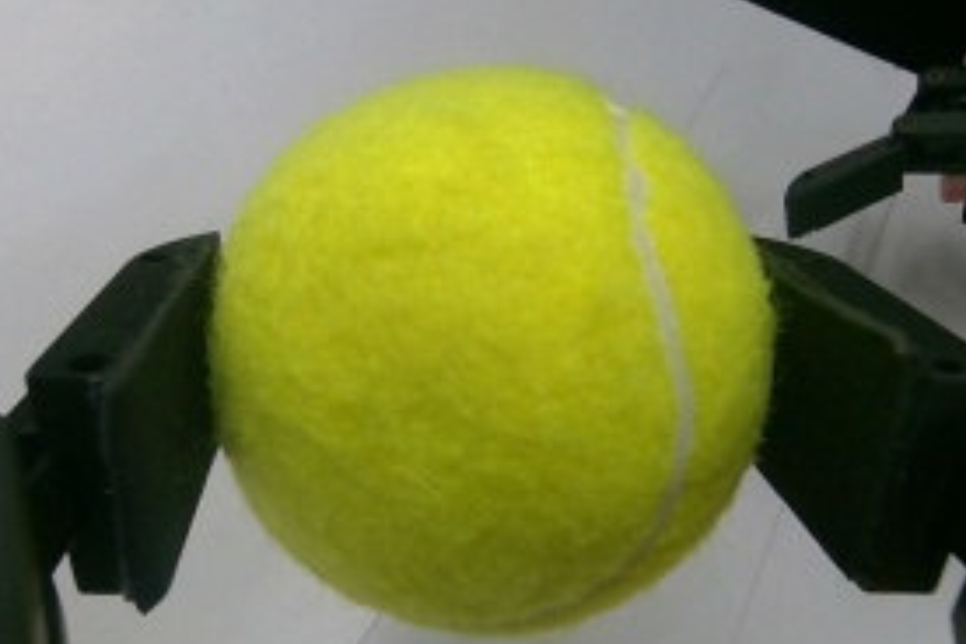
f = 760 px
- How wide is the fuzzy yellow-green tennis ball where the fingers would close on it in cm? No need to be exact. Answer in JSON.
- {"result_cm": 7}
